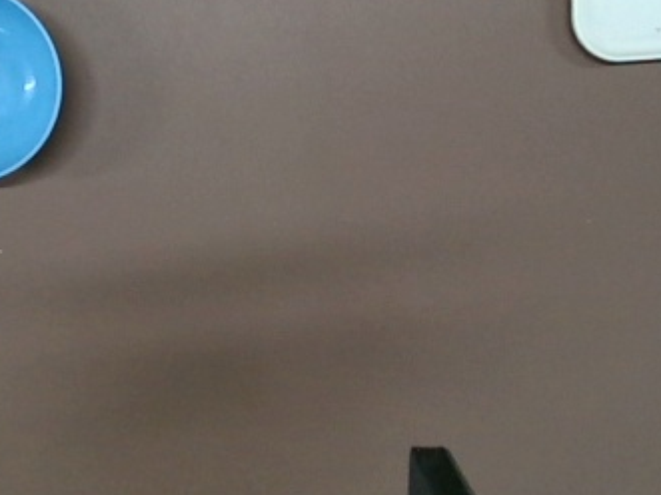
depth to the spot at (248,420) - 597 mm
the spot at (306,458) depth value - 607 mm
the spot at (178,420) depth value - 590 mm
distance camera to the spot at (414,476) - 151 mm
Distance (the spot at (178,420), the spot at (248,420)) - 53 mm
